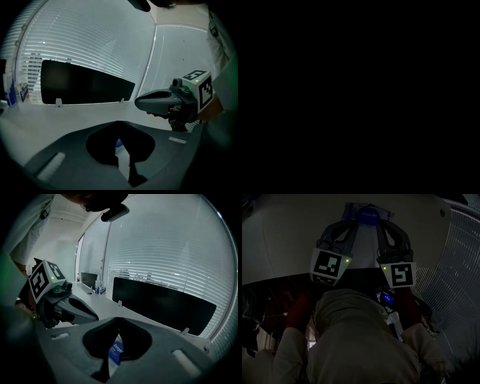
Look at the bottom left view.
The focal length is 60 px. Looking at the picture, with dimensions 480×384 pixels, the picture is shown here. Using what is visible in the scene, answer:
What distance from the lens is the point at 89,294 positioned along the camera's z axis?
2.097ft

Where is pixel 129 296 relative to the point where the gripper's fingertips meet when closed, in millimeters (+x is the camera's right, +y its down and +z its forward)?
(82, -1, 297)

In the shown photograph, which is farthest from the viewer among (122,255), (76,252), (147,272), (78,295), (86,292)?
(76,252)

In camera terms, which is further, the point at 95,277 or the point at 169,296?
the point at 95,277

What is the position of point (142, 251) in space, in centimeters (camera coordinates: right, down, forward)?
(16.0, -25.7, 32.2)

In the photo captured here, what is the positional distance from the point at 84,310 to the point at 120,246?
0.530 metres

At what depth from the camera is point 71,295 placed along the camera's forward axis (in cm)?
13.7

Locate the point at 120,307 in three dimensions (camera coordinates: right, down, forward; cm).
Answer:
(0.8, 15.7, 46.9)

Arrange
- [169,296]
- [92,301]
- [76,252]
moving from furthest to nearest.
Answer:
1. [76,252]
2. [92,301]
3. [169,296]

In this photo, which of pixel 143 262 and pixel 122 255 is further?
pixel 122 255

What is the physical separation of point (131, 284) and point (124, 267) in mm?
166

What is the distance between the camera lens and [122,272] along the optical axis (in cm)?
45.5

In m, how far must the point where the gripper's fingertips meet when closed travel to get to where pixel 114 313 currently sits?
0.302

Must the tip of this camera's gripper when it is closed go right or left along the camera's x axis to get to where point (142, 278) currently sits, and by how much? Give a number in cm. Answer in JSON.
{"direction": "right", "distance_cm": 16.3}

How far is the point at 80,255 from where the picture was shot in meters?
1.164

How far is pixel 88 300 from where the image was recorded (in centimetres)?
51.0

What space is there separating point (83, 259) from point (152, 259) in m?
1.293

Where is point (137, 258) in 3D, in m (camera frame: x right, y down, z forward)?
(0.129, -0.214, 0.355)

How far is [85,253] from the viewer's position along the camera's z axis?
92.4 centimetres

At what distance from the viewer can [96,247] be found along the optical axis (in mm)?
668

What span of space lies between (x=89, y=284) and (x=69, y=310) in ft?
2.800

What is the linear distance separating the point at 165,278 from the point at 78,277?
1.480 m

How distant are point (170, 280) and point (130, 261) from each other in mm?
296

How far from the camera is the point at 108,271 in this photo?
563 millimetres

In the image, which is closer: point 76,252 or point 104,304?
point 104,304

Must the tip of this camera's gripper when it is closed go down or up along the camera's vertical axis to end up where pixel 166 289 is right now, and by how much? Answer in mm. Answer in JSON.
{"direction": "up", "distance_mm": 49}
